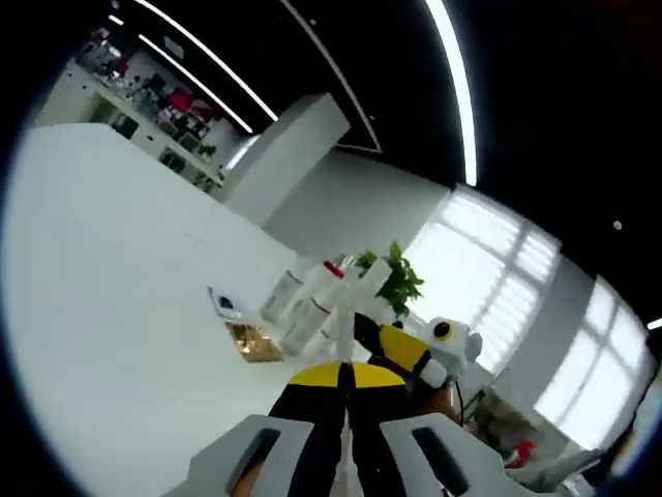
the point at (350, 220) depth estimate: 2.87 metres
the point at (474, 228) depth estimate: 2.22 metres
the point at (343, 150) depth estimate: 3.41 metres
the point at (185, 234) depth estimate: 0.24 metres
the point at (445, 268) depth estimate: 2.21 metres
